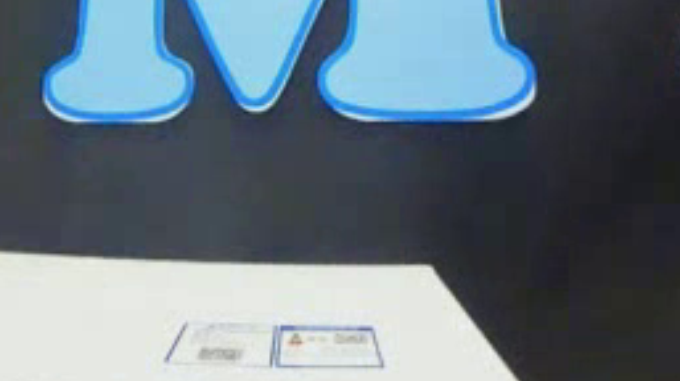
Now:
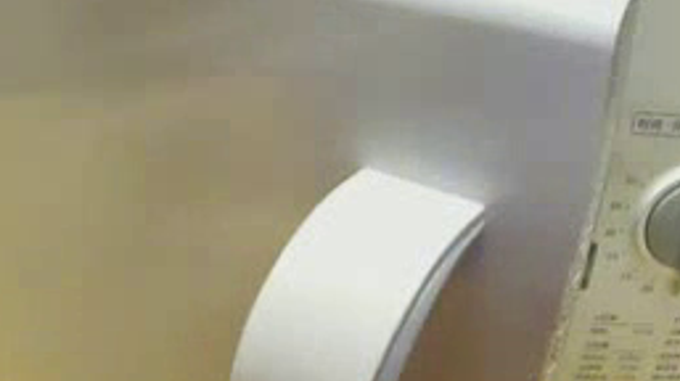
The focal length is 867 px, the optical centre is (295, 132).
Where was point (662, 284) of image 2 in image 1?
out of view
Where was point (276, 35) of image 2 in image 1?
out of view
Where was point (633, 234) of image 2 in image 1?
out of view
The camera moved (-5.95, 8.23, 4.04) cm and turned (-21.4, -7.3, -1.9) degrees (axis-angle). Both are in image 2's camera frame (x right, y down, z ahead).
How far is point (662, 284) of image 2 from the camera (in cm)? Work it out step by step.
In image 1: out of view, so can't triangulate
Estimated depth ≈ 27.3 cm
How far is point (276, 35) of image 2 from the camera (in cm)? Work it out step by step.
In image 1: out of view, so can't triangulate
Estimated depth ≈ 12.0 cm
